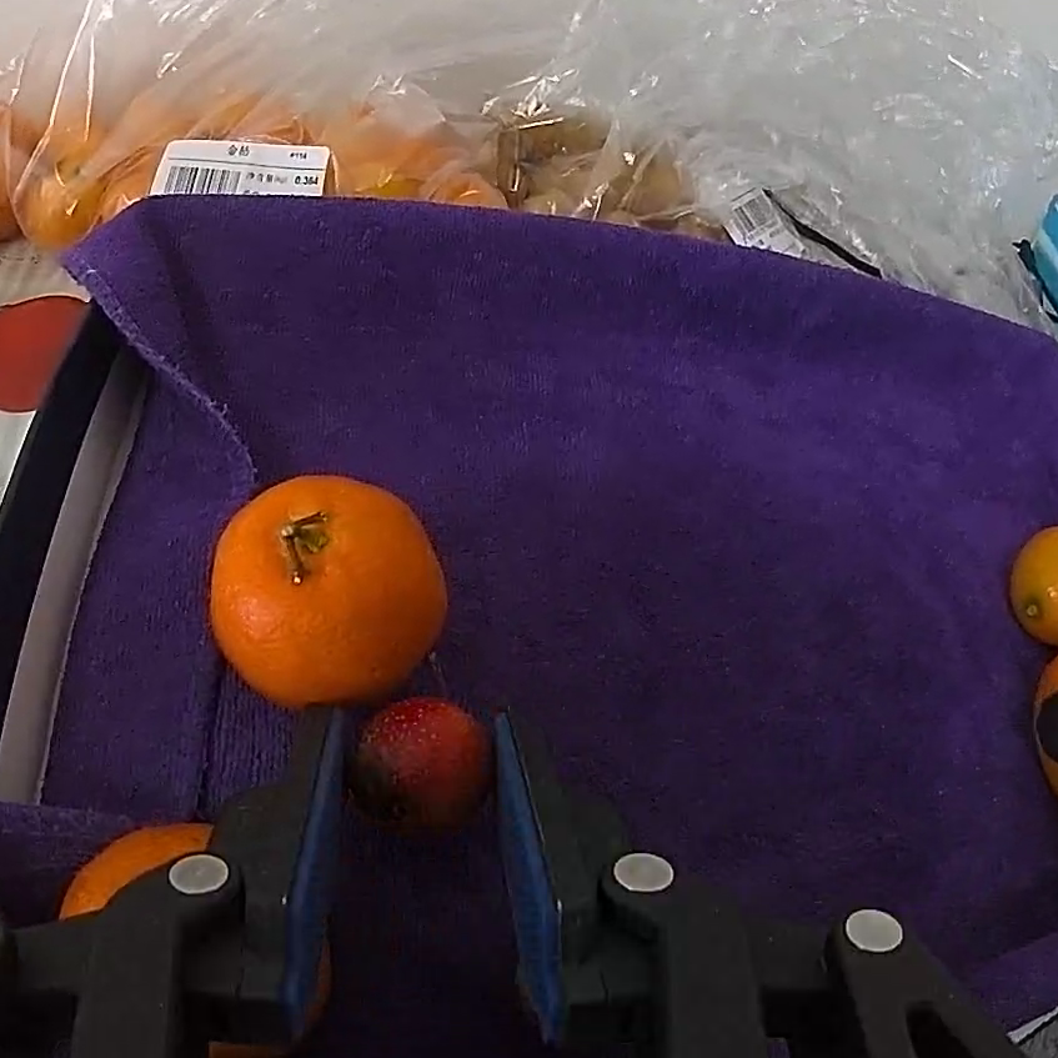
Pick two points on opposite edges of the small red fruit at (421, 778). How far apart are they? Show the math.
Real size ≈ 2.1 cm
Edge pixels: (421, 696), (421, 827)
Size in the image = 827 − 696 = 131 px
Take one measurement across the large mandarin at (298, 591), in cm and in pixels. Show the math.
Real size ≈ 4.0 cm
Edge pixels: (208, 601), (444, 577)
Size in the image = √((444 − 208)² + (601 − 577)²) = 237 px
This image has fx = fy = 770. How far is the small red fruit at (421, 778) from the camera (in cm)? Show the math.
Distance from the camera = focal length × real size ÷ size in the image = 770 × 2.1 ÷ 131 = 12.3 cm
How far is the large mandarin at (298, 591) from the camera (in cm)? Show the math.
Distance from the camera = focal length × real size ÷ size in the image = 770 × 4.0 ÷ 237 = 13.0 cm
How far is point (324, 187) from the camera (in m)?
0.209
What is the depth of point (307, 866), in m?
0.081
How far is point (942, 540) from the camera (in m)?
0.185
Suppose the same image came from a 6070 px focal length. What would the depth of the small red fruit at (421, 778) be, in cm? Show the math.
Distance from the camera = focal length × real size ÷ size in the image = 6070 × 2.1 ÷ 131 = 97.3 cm
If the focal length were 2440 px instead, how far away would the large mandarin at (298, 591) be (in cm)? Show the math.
Distance from the camera = focal length × real size ÷ size in the image = 2440 × 4.0 ÷ 237 = 41.2 cm
